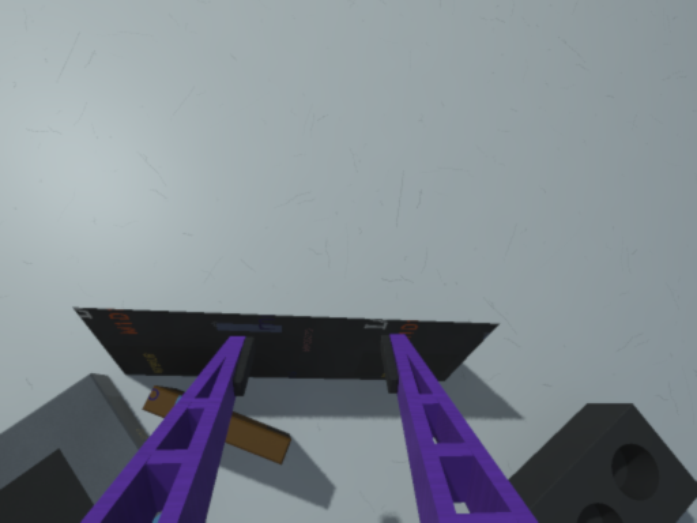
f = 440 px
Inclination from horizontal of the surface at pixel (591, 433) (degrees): 89°
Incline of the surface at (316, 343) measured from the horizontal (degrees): 74°
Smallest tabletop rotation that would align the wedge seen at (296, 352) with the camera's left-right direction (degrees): 1°
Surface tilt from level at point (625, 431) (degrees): 0°
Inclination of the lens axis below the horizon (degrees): 70°
